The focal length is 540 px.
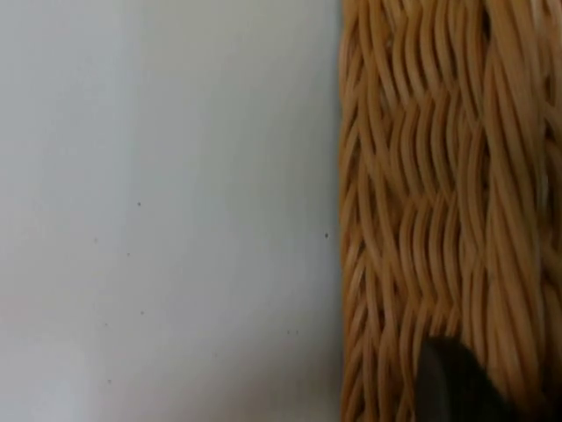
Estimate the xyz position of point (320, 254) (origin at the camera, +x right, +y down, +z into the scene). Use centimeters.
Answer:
(1.0, 1.0, 15.5)

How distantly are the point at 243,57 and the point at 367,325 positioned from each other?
79 mm

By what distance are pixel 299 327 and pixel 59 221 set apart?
2.79 inches

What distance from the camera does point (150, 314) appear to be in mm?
147

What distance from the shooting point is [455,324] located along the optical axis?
0.395 ft

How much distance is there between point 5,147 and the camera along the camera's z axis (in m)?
0.124

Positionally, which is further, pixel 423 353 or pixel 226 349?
pixel 226 349

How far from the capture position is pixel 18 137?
4.94 inches

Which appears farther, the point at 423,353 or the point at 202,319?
the point at 202,319

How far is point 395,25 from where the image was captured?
0.136 m

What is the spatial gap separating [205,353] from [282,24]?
3.68 inches

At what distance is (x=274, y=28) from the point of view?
0.485 feet

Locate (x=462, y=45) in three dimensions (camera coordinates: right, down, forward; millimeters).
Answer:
(39, -38, 119)

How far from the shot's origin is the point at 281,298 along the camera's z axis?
0.155 m

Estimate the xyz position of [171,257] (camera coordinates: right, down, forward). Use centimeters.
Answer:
(-3.1, 1.0, 14.8)

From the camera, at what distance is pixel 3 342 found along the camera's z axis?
0.126 metres

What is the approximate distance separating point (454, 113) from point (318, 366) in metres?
0.080

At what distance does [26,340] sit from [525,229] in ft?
0.372

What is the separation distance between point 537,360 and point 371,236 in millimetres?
50

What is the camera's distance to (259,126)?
0.493 feet
